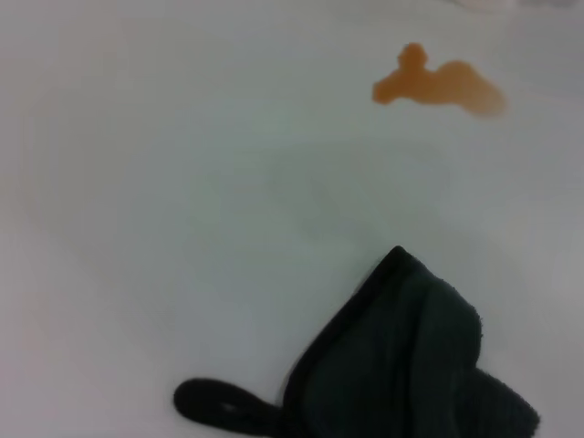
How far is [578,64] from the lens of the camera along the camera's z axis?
383mm

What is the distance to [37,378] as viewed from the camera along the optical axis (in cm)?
23.9

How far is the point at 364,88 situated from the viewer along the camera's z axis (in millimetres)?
350

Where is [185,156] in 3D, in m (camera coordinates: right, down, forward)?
(-0.055, -0.036, 0.307)

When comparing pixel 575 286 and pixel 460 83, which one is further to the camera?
pixel 460 83

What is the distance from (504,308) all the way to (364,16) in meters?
0.220

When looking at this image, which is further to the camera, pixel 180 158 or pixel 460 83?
pixel 460 83

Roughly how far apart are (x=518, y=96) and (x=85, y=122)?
0.267 metres

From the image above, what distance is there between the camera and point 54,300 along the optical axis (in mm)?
257

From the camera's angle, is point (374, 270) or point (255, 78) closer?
point (374, 270)

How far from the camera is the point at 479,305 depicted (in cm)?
27.8

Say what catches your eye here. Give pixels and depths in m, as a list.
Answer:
- rag (411,366): 0.248 m

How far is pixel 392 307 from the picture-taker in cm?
26.4

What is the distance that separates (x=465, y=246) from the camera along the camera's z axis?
0.969 feet

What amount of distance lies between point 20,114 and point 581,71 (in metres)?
0.356

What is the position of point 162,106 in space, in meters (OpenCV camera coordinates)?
(-0.072, -0.067, 0.325)

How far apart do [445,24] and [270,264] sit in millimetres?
228

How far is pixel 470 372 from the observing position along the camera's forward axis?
252 mm
